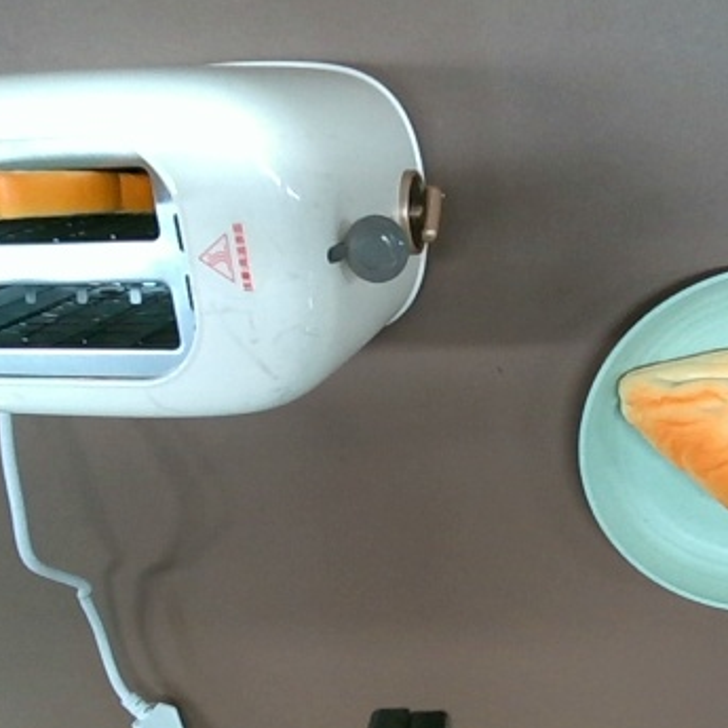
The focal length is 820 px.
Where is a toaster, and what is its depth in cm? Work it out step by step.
Pixel: (216, 302)
Edges: (108, 72), (128, 414)
Apparent size = sqrt((128 - 108)^2 + (414 - 72)^2) = 343 px
Physical size: about 12.6 cm
Depth = focal length * physical size / apparent size = 820 * 12.6 / 343 = 30.1 cm
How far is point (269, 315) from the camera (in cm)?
29.4
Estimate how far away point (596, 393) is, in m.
0.435
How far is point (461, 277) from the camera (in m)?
0.440
